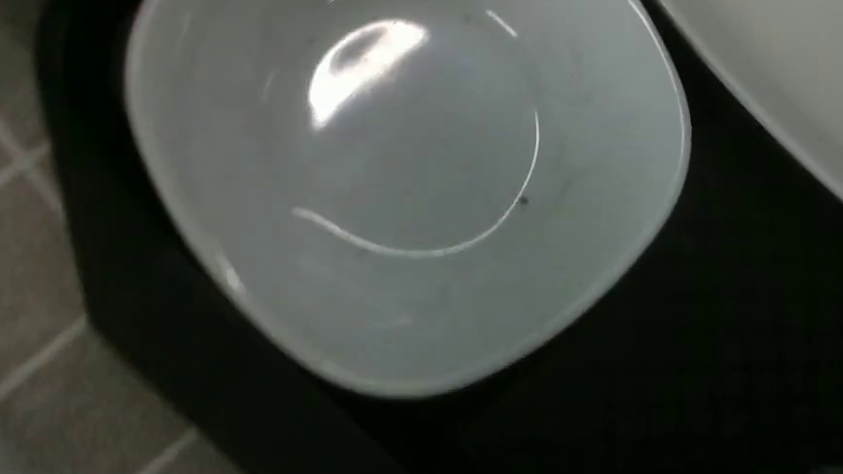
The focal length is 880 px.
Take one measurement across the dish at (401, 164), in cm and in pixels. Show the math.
Actual size ≈ 13.1 cm
Opposite edges: (148, 168), (686, 168)
Size in pixels = 686 − 148 = 538 px
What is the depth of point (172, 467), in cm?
22.7
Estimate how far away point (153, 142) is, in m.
0.21
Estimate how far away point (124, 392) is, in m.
0.23
